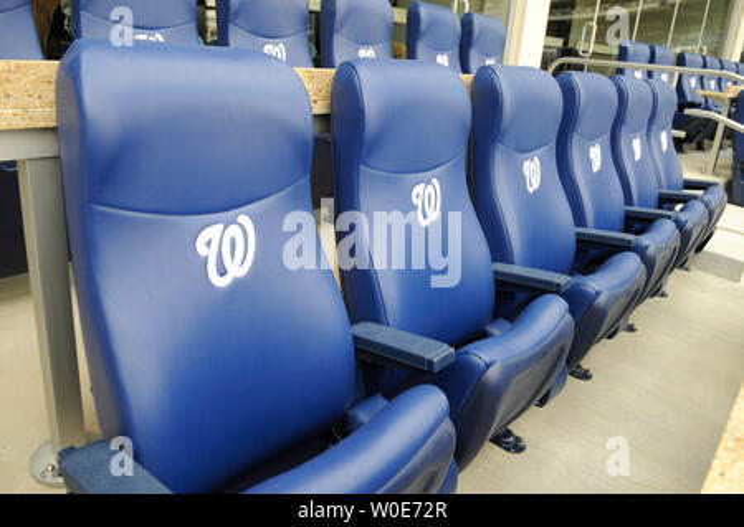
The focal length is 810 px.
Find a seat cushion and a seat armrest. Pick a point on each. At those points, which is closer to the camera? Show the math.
Seat cushion: pixel (382, 453), depth ≈ 139.8 cm
Seat armrest: pixel (101, 474), depth ≈ 125.6 cm
Depths: 125.6 < 139.8
Closer: seat armrest
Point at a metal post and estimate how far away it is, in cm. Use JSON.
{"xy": [52, 311], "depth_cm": 164.3}
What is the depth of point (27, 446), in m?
2.17
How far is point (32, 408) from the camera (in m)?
2.34
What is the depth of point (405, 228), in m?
1.92
